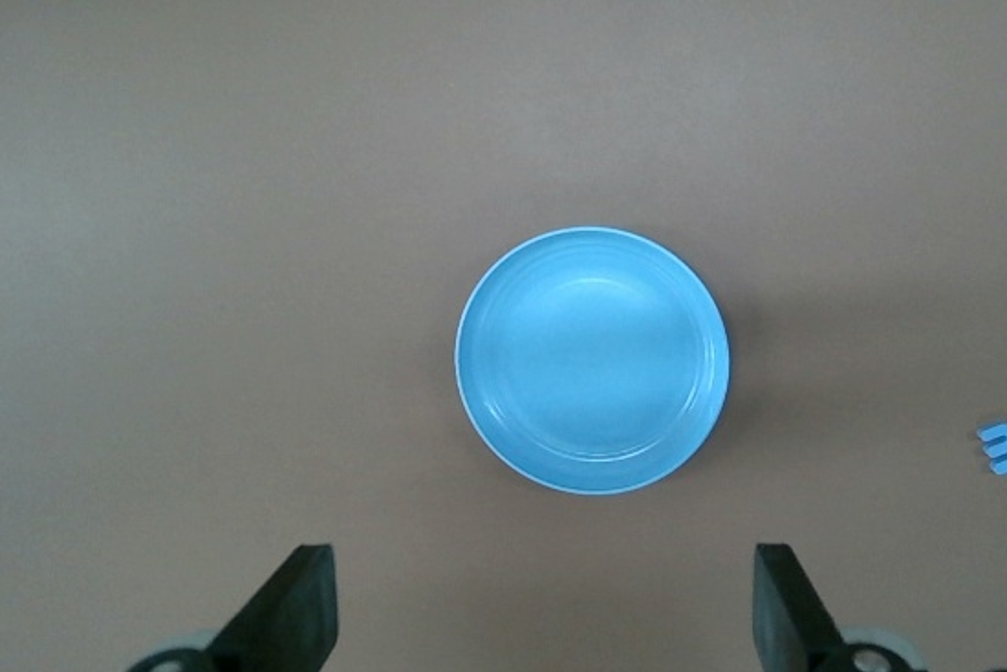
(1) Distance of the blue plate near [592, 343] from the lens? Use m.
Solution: approx. 0.527 m
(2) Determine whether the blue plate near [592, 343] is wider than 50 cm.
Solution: no
